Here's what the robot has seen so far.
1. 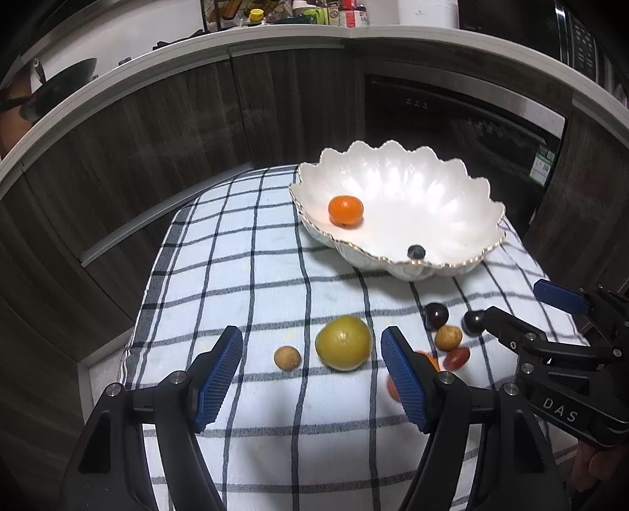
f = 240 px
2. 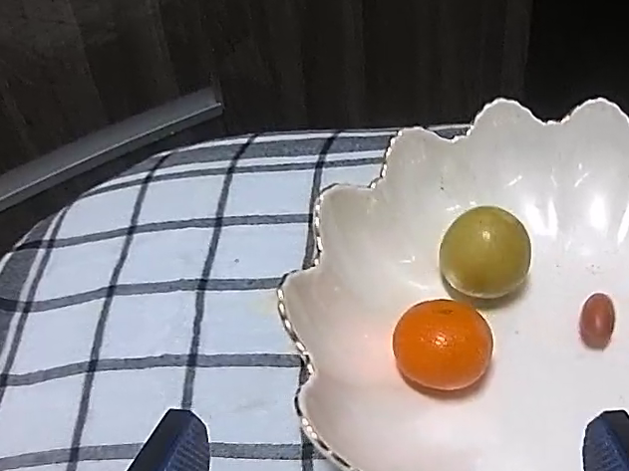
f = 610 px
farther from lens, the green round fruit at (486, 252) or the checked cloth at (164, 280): the checked cloth
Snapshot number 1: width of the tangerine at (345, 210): 4.6 cm
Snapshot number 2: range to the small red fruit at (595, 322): 30.1 cm
